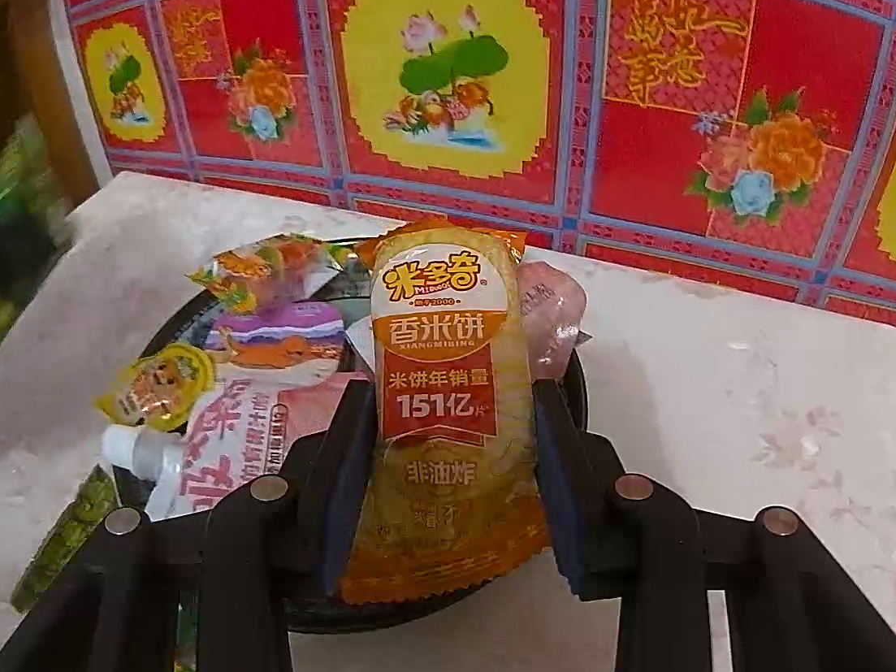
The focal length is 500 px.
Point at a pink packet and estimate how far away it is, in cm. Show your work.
Location: (556, 300)
Edges: (550, 265), (560, 379)
Size in pixels = √((560 - 550)² + (379 - 265)²) = 114 px
True size ≈ 3.8 cm
Depth = focal length · true size / size in pixels = 500 · 3.8 / 114 = 16.7 cm
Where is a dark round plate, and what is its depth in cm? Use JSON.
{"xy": [348, 292], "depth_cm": 20.9}
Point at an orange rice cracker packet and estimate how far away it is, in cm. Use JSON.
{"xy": [452, 513], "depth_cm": 9.7}
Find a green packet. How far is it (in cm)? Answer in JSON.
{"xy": [95, 501], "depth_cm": 11.1}
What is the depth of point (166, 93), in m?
0.324
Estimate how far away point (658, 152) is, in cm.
22.4
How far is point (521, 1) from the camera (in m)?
0.204
